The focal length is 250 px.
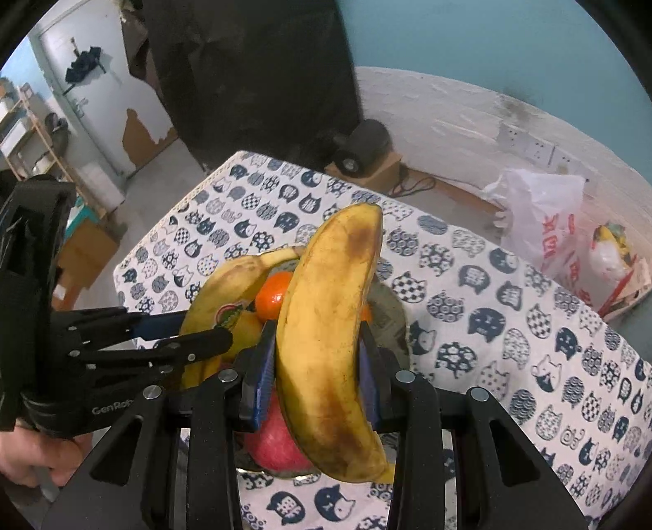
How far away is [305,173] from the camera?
0.409 meters

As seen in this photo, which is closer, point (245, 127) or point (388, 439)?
point (388, 439)

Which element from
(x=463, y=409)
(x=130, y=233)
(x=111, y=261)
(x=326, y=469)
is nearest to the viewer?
(x=463, y=409)

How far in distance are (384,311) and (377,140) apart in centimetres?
73.6

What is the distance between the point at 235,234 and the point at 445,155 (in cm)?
71.7

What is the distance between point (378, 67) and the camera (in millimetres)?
632

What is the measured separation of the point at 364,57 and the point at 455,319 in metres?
0.833

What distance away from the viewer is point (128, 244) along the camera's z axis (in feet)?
3.838

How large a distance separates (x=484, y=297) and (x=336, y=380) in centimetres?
21.8

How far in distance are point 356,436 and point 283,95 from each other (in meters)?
0.738

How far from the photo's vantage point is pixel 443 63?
486 millimetres

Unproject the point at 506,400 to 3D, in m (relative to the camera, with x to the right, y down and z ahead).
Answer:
(0.178, 0.131, 0.175)

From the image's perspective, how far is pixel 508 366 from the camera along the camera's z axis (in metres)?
0.189

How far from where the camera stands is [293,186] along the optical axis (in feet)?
1.361

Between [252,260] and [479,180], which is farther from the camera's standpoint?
[479,180]

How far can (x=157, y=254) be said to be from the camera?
40.9 centimetres

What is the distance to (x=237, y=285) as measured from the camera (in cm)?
16.9

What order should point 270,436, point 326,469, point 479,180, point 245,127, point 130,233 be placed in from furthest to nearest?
1. point 130,233
2. point 479,180
3. point 245,127
4. point 270,436
5. point 326,469

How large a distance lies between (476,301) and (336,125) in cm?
75.8

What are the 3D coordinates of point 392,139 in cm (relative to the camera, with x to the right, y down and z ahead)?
(25.0, -46.3, 83.9)

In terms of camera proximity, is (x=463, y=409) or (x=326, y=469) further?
(x=326, y=469)

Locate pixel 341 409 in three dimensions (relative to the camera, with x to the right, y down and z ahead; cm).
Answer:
(0.7, 5.7, 9.0)

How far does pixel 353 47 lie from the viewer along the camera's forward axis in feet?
2.019
